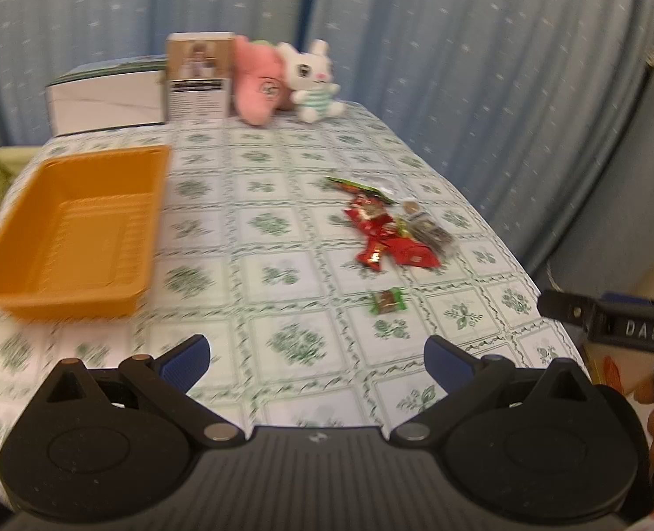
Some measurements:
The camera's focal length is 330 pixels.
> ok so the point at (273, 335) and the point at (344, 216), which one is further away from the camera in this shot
The point at (344, 216)
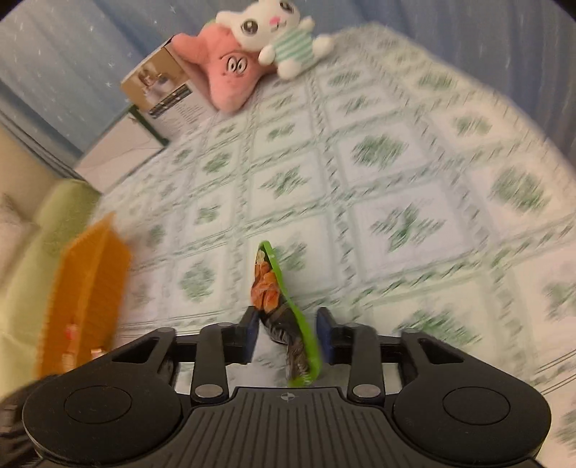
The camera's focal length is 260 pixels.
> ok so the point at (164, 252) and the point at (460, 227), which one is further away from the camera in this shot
The point at (164, 252)
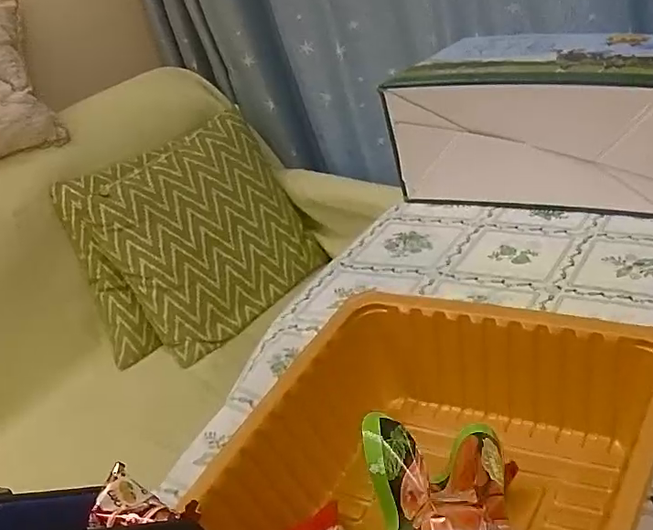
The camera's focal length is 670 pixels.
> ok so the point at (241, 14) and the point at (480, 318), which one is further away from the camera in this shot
The point at (241, 14)
